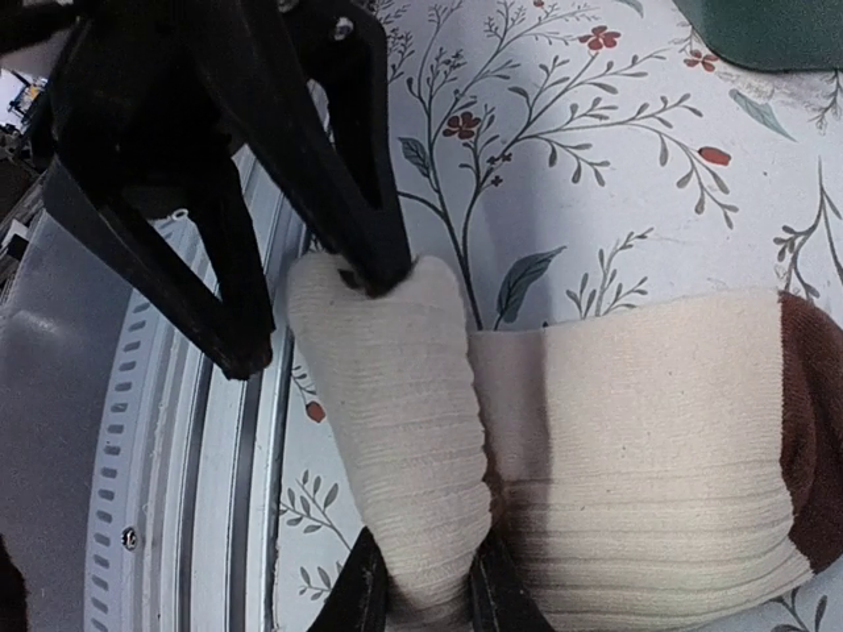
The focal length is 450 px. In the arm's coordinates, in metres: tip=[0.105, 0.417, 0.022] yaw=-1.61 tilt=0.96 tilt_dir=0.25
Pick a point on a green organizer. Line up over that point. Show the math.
Green organizer: at (756, 33)
Where the gripper would land: (429, 542)
Error right in the image ≈ 0.132 m
Error up in the image ≈ 0.140 m
Image right, in the arm's axes = (cos(yaw), sin(yaw)) = (cos(-1.61), sin(-1.61)) = (-0.039, -0.999)
Image up, in the arm's axes = (-sin(yaw), cos(yaw)) = (0.999, -0.039)
Move = error right * image right + error up * image up = 0.132 * (-0.039, -0.999) + 0.140 * (0.999, -0.039) = (0.135, -0.137) m
Goal = tip + move = (0.105, 0.417) + (0.135, -0.137) = (0.240, 0.280) m
Distance to move = sqrt(0.135^2 + (-0.137)^2) = 0.192 m
Lined up before moving (within 0.02 m)? 0.192 >= 0.02, so no
